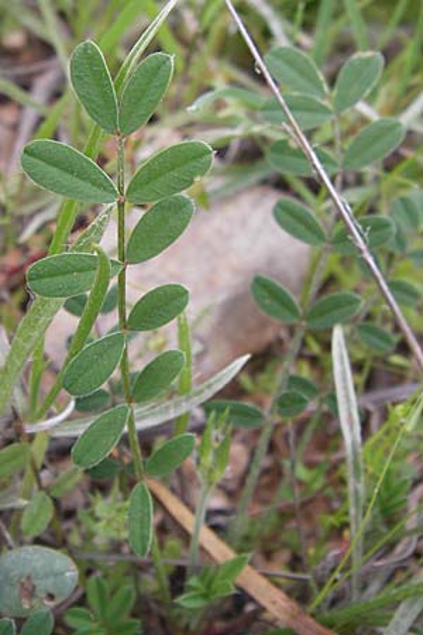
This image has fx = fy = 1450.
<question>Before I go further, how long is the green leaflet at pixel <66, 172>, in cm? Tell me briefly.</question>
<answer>Somewhere around 1.4 cm.</answer>
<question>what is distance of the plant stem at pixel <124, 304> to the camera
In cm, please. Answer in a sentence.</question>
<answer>It's about 19.9 cm away.</answer>
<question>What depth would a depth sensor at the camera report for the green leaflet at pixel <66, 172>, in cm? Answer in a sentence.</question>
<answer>It's about 19.4 cm away.</answer>
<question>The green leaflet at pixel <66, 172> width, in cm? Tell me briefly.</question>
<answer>Roughly 0.6 cm.</answer>
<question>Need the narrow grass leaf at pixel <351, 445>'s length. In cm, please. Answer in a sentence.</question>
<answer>It's about 4.2 cm long.</answer>
